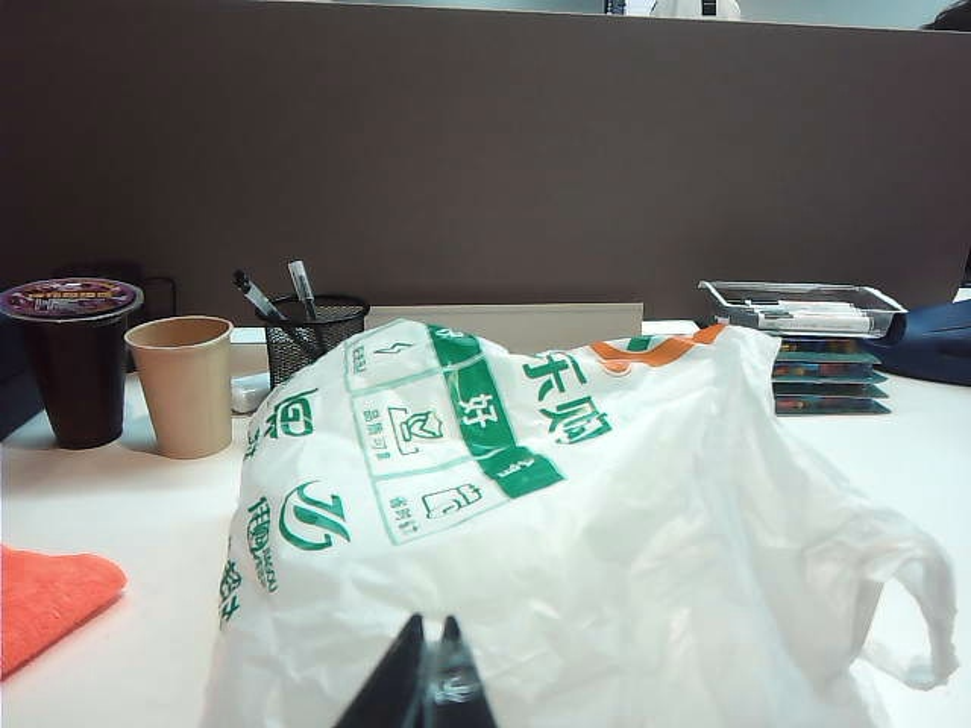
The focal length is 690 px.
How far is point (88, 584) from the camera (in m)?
0.367
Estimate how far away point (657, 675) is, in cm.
25.6
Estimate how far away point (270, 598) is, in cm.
22.9
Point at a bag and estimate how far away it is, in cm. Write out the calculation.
Location: (645, 560)
Edges: (232, 524), (909, 524)
Apparent size = 909 - 232 = 677 px
Real size ~ 24.2 cm
Depth = focal length * real size / apparent size = 690 * 24.2 / 677 = 24.7 cm
